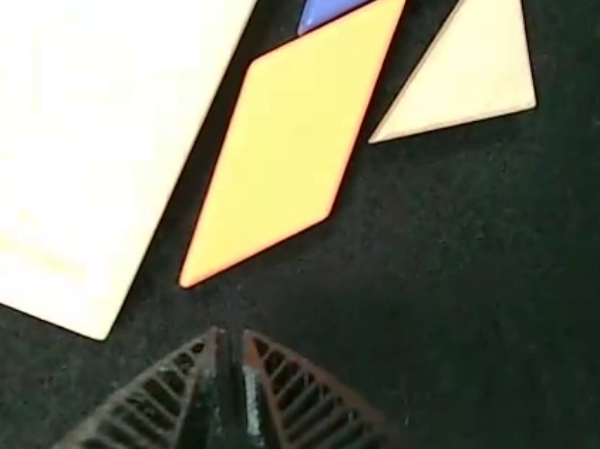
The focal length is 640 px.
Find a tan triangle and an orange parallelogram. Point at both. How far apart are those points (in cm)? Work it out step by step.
Tan triangle: pixel (472, 76), depth ≈ 14.0 cm
Orange parallelogram: pixel (306, 90), depth ≈ 13.7 cm
Difference in the image plane ≈ 3.6 cm
Depth difference = 14.0 − 13.7 = 0.3 cm
Total distance = √(difference in the image plane² + depth difference²) = √(3.6² + 0.3²) = 3.6 cm
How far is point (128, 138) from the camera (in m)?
0.136
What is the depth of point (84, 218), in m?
0.138
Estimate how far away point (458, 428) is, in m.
0.160
